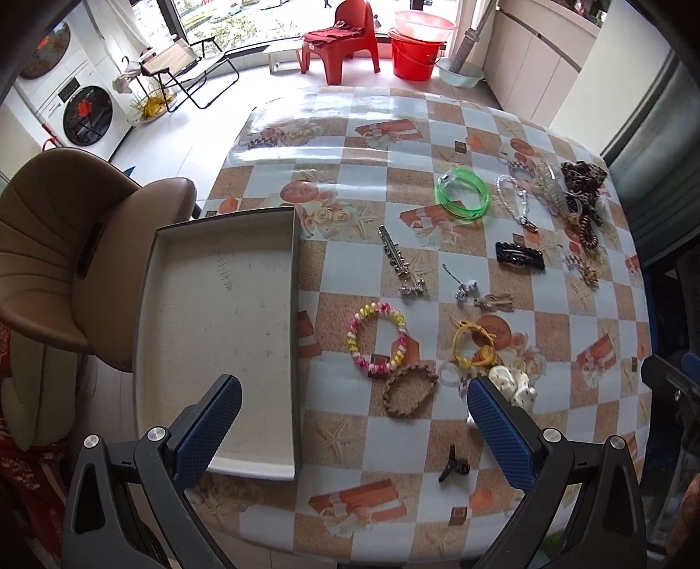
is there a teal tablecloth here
No
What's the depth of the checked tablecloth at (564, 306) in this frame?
28.5 cm
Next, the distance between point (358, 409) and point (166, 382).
23.8 cm
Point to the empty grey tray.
(218, 332)
